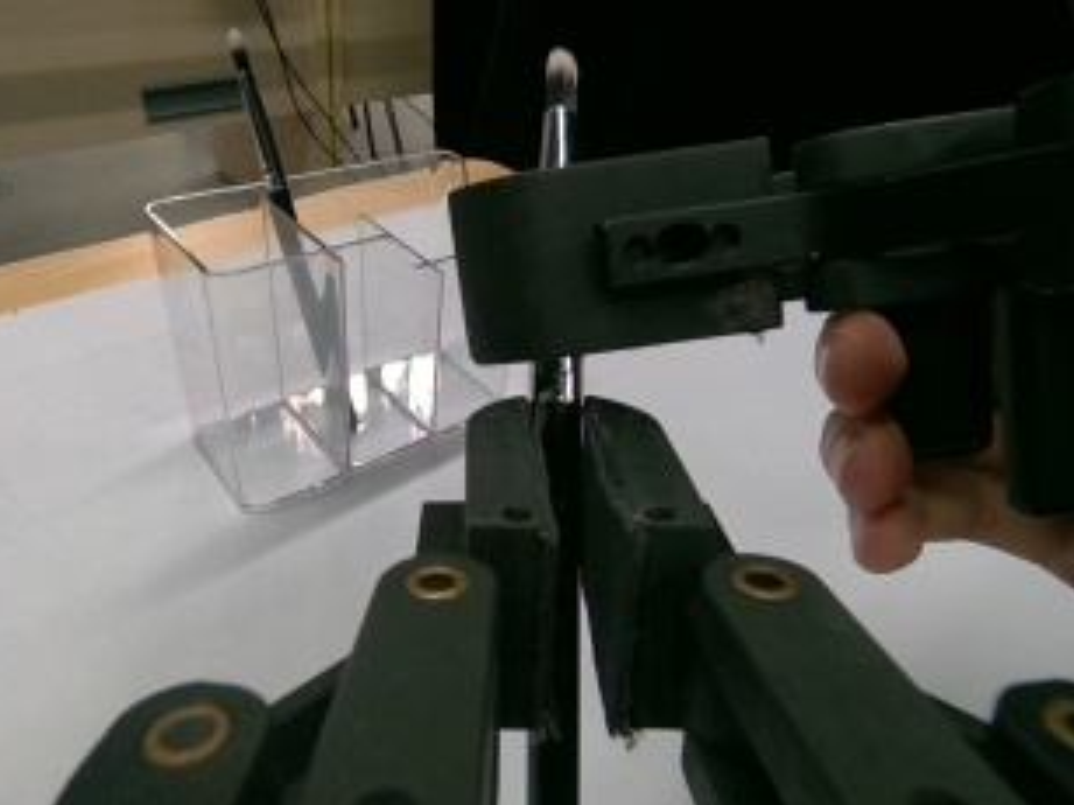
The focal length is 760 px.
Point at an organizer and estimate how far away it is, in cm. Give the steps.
Location: (334, 376)
Endpoints: (303, 176), (365, 467)
Size in the image = sqrt((365 - 303)^2 + (467 - 176)^2) = 298 px
True size ≈ 11.5 cm
Depth = focal length * true size / size in the image = 760 * 11.5 / 298 = 29.3 cm
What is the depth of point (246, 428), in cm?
26.1
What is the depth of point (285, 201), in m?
0.277
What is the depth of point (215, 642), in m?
0.240
